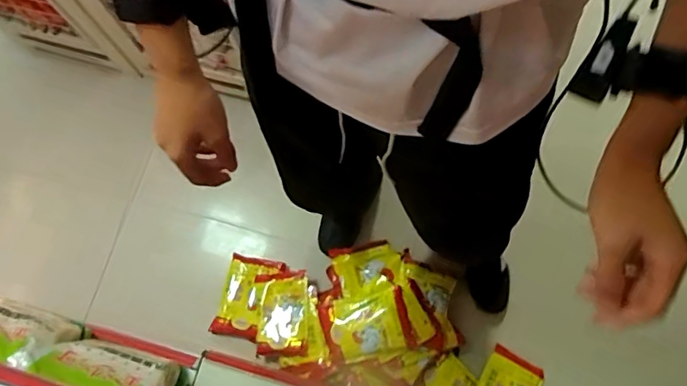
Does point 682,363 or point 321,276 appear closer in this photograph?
point 321,276

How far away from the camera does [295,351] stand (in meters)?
1.28

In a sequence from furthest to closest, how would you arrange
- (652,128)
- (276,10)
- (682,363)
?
(682,363)
(276,10)
(652,128)

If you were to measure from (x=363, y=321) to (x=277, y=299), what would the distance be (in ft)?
0.82

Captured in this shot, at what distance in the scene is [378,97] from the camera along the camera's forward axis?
1.657ft

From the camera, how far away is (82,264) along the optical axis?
1514 millimetres

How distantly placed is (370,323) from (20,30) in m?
1.34

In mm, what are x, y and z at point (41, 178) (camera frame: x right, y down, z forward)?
(-950, -45, 1595)

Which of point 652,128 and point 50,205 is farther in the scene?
point 50,205

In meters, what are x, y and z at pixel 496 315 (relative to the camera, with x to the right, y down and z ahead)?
(0.404, 0.325, 1.342)

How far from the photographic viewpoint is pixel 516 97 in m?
0.50

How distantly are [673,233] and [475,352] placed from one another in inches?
39.87

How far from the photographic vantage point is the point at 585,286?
440 mm

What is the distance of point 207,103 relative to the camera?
48.2 cm

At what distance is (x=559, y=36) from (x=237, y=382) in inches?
40.41

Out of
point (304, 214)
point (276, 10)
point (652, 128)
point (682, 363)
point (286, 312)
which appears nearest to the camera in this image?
point (652, 128)

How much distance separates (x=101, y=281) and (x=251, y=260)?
1.505 feet

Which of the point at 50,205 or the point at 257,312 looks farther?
the point at 50,205

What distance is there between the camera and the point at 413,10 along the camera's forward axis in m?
0.39

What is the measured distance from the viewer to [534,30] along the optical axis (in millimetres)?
440

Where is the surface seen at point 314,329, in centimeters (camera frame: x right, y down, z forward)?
(-7.4, 35.0, 129.8)

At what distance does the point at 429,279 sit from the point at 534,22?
0.93 m

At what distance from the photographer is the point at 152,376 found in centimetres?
102.5
